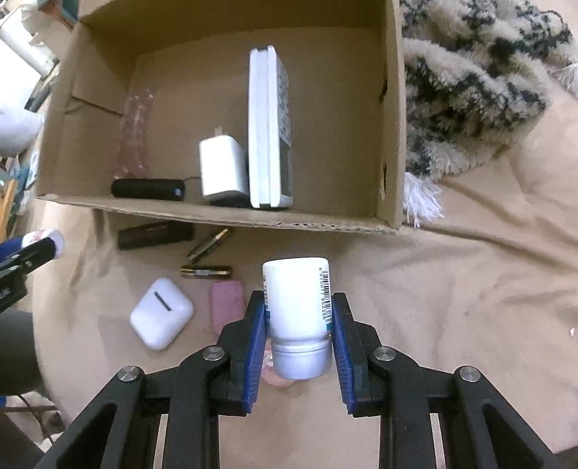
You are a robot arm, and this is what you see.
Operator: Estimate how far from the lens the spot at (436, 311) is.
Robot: 17.5 cm
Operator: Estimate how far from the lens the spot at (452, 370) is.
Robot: 16.0 cm
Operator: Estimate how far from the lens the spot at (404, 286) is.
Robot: 18.6 cm
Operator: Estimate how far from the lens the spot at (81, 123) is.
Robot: 21.1 cm
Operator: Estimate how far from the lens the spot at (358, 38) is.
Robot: 20.2 cm
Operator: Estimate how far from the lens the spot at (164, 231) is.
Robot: 22.8 cm
